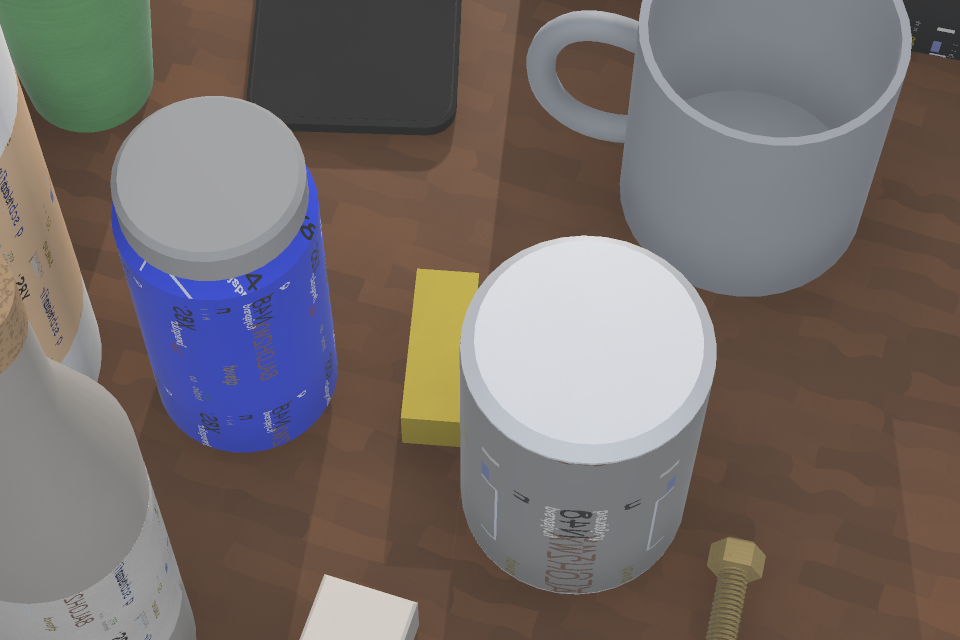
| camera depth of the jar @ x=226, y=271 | 609 millimeters |
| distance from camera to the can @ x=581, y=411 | 602 millimeters |
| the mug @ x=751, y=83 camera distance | 777 millimeters |
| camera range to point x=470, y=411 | 621 millimeters |
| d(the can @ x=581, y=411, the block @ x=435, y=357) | 119 millimeters |
